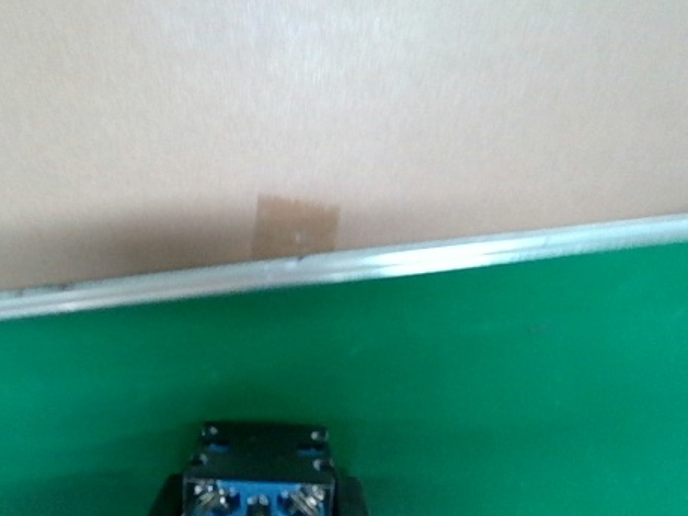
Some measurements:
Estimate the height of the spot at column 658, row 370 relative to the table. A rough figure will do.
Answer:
Relative to the table, the height of the spot at column 658, row 370 is 0 cm.
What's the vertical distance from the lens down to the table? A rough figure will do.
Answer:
The lens's height over the table is 14 cm.
